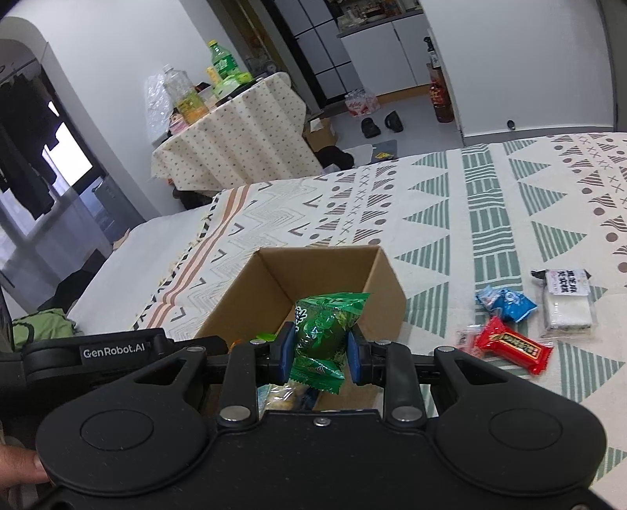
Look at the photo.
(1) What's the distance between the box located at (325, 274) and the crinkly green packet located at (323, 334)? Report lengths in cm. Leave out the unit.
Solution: 17.1
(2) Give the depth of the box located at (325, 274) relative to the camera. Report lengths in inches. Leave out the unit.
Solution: 11.7
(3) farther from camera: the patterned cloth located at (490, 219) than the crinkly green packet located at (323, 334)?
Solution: Yes
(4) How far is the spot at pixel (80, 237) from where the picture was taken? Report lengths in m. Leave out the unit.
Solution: 2.039
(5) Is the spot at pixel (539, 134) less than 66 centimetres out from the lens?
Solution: No
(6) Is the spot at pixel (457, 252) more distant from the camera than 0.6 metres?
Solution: No
